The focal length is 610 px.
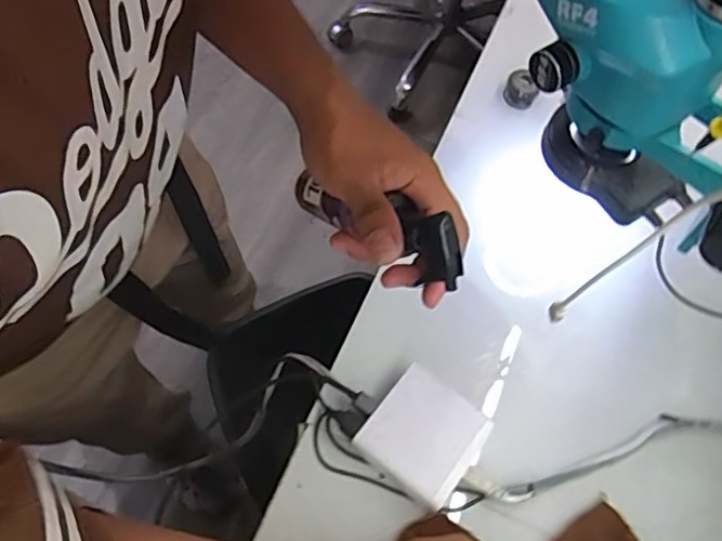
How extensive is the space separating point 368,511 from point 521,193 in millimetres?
388

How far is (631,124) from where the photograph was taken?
0.426 m

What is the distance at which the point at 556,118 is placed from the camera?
517mm

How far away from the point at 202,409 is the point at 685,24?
1096mm

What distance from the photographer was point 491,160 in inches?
28.01

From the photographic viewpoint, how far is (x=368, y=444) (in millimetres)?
484

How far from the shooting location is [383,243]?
33.5cm

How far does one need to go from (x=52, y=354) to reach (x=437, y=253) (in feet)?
1.342

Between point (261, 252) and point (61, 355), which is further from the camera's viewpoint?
point (261, 252)

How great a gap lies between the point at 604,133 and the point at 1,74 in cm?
39.4

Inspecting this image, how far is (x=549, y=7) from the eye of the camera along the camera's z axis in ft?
1.342

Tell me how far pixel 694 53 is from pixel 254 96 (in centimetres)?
119.7

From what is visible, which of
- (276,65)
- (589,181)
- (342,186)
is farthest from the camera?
(589,181)

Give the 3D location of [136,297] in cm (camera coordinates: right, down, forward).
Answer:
(-21.5, 2.5, 58.5)

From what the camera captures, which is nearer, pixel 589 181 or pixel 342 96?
pixel 342 96

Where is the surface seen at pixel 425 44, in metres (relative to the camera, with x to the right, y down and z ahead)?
(0.171, -0.596, 1.612)

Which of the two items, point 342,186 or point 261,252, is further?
point 261,252

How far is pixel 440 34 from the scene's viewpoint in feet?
5.204

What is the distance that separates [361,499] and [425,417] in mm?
90

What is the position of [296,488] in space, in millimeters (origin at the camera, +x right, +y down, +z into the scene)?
(-54, 183, 512)

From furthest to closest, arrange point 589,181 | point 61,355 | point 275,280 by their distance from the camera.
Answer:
point 275,280, point 61,355, point 589,181

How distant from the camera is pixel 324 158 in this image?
0.370 m

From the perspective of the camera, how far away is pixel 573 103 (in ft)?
1.525
